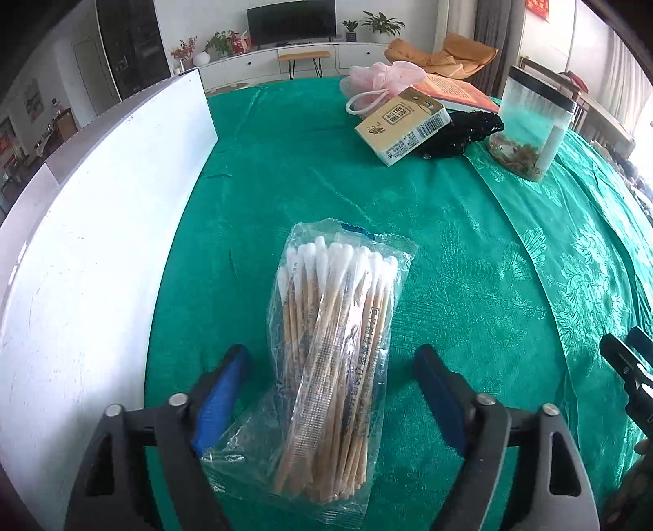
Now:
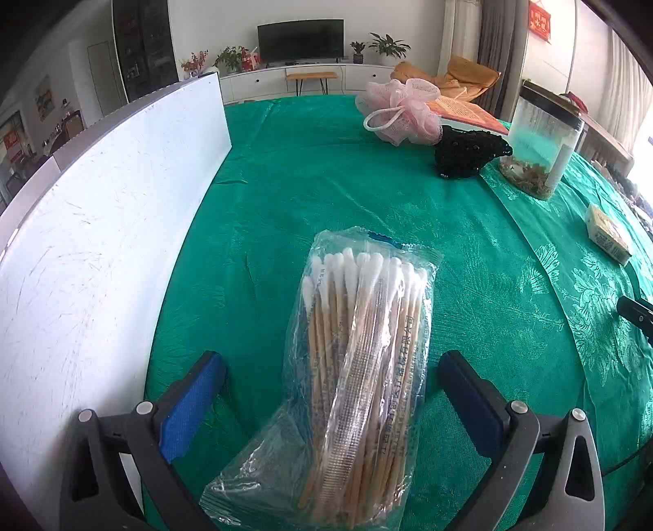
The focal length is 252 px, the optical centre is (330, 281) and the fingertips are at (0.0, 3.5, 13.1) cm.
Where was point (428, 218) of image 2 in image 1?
[407, 204]
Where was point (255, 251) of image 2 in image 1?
[239, 245]
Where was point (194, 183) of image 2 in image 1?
[180, 181]
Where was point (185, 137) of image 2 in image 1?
[171, 136]
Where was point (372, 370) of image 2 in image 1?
[335, 359]
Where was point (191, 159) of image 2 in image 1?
[176, 158]
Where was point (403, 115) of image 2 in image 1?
[387, 98]
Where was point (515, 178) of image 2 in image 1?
[504, 159]
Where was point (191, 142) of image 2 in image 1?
[175, 141]
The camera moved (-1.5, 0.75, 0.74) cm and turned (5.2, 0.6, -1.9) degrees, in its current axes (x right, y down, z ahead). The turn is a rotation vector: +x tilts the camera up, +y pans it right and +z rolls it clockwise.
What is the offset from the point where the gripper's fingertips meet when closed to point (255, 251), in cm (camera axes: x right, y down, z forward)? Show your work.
Match in image 1: (239, 245)
Lens distortion: too large to triangulate
Depth ~ 15.0 cm
Right of the camera = (x - centre x) * depth / focal length = (255 - 330) * 15.0 / 252 = -4.5 cm
Down from the camera = (y - centre y) * depth / focal length = (251 - 281) * 15.0 / 252 = -1.8 cm
From the fingertips = (right, down, depth) - fingertips = (-4.5, -1.8, 15.0) - (0.0, 3.5, 13.1) = (-4.5, -5.3, 1.9) cm
Would closing now pinch that exact spot? no
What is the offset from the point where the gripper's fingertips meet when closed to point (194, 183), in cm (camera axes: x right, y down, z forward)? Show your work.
Match in image 1: (180, 181)
Lens distortion: too large to triangulate
Depth ~ 16.8 cm
Right of the camera ~ -10.8 cm
Down from the camera ~ -7.7 cm
From the fingertips = (right, down, depth) - fingertips = (-10.8, -7.7, 16.8) - (0.0, 3.5, 13.1) = (-10.8, -11.2, 3.7) cm
Would closing now pinch that exact spot? no
